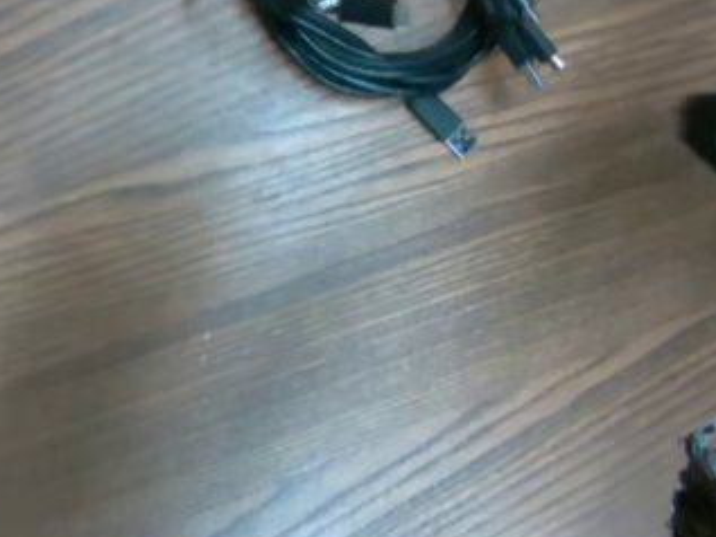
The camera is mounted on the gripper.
What distance is point (x=62, y=497) from the camera at?
Options: 202.9cm | 61.7cm | 111.9cm | 34.0cm
=> 34.0cm
What is the Euclidean distance between point (x=498, y=249) and point (x=62, y=497)?
Options: 23.9cm | 36.0cm | 15.8cm
=> 23.9cm
Find the depth of point (x=498, y=249).
Options: 22.0cm | 37.1cm | 62.4cm | 105.1cm
=> 37.1cm
